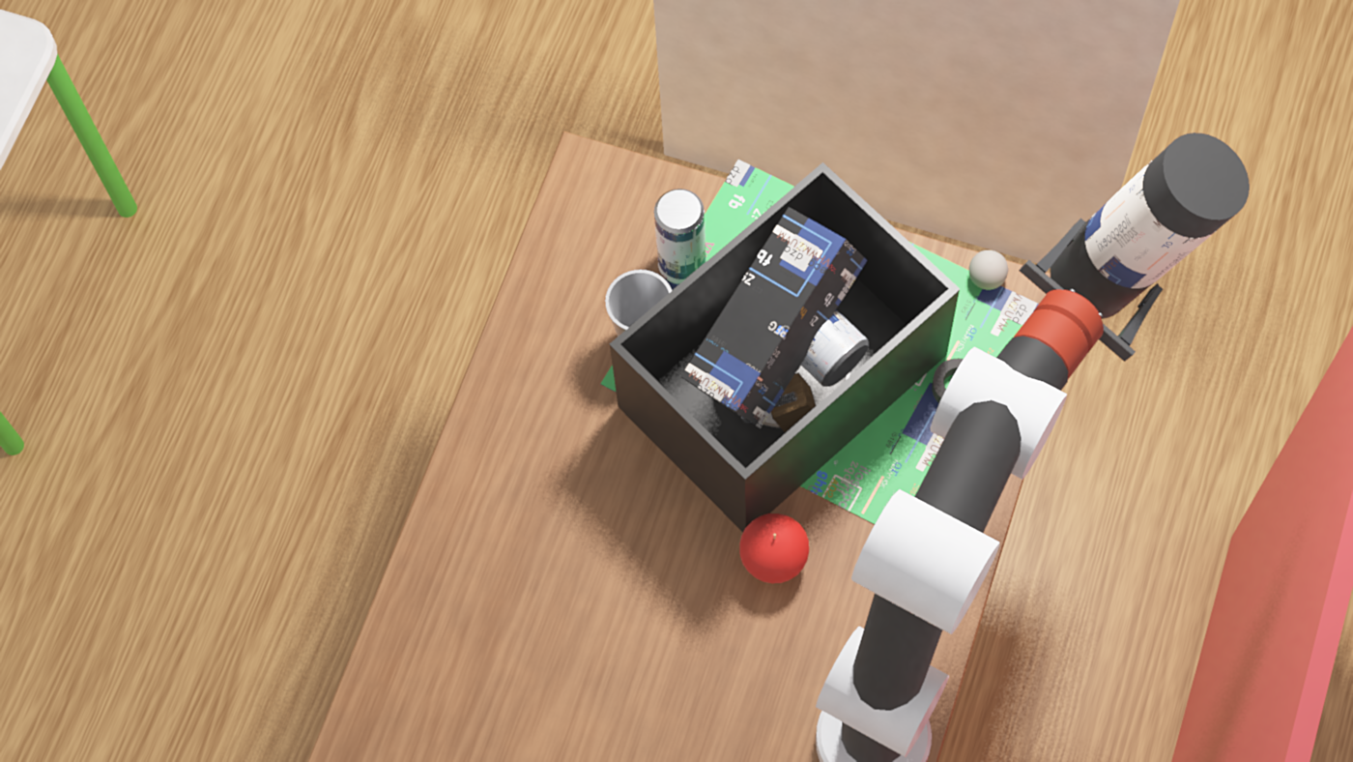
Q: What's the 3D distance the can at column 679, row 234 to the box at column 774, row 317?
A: Approx. 19 centimetres
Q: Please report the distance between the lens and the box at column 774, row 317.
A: Approx. 237 centimetres
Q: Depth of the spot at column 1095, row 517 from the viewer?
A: Approx. 316 centimetres
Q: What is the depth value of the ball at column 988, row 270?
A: Approx. 257 centimetres
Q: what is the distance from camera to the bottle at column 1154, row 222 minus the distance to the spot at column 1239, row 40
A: Approx. -125 centimetres
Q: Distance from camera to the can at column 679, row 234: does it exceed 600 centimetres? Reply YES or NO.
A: NO
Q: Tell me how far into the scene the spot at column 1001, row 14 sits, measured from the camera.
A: Approx. 278 centimetres
